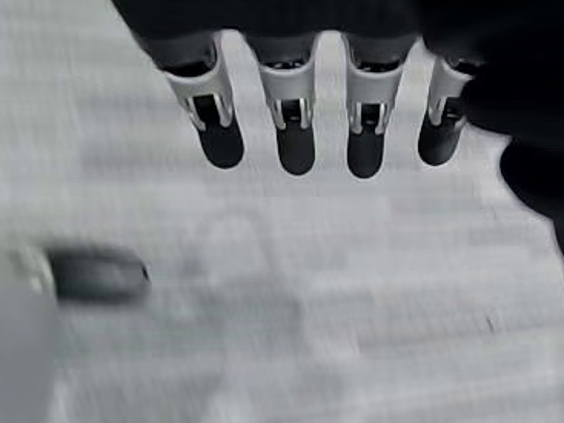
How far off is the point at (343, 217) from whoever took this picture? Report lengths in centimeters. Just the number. 62.5
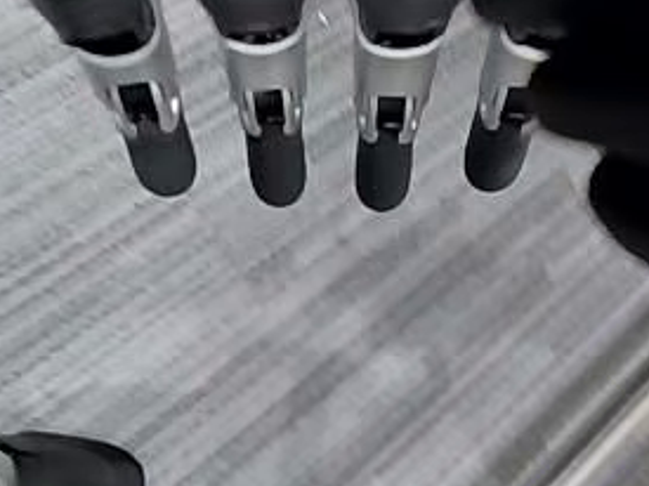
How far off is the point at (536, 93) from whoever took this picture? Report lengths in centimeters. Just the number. 6.8
